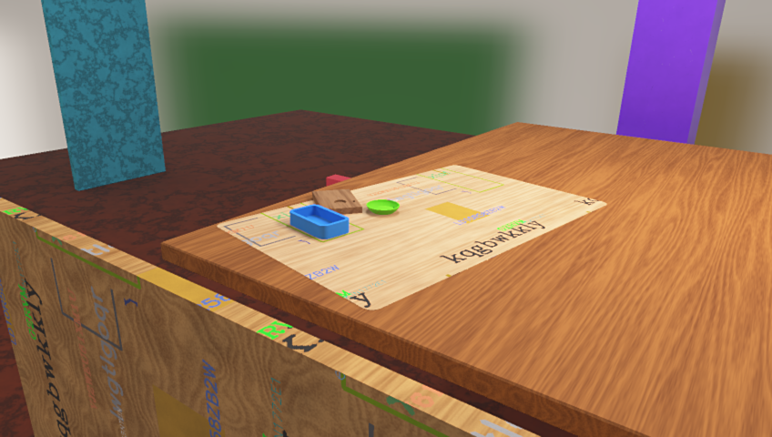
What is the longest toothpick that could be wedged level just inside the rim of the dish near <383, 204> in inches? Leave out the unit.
2.2
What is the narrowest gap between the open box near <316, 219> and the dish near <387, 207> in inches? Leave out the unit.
3.0
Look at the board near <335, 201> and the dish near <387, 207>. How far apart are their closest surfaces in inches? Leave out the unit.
0.3
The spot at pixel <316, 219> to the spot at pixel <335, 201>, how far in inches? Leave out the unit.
3.5
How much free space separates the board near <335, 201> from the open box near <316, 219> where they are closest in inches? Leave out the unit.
0.3
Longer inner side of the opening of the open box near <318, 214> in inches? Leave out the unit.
3.4
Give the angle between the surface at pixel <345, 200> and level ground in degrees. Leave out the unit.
4
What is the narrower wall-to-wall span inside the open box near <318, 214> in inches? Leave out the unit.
1.8
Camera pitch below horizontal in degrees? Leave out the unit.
20
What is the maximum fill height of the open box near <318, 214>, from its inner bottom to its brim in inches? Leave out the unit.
0.7
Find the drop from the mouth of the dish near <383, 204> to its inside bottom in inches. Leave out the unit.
0.4
